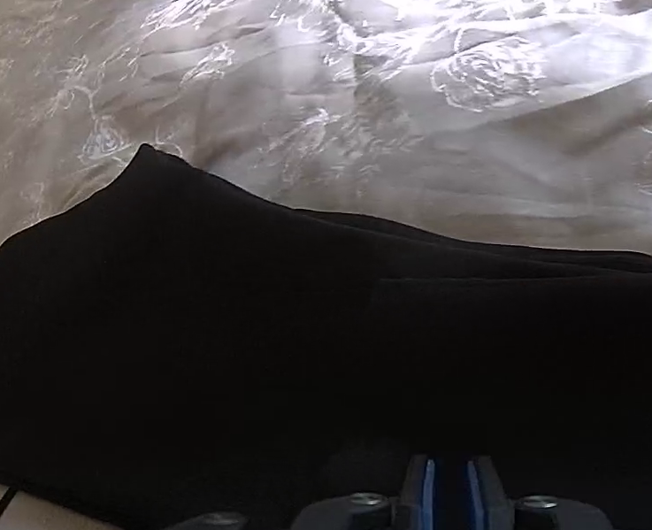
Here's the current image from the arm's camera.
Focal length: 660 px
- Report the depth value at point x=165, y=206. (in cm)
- 32.9 centimetres
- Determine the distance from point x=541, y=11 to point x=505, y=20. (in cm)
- 2.0 centimetres
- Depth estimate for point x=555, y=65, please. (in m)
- 0.276 metres
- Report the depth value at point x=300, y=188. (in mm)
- 320 millimetres
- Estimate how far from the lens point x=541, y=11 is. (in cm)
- 30.7 centimetres
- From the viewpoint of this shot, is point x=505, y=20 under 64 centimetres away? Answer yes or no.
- yes
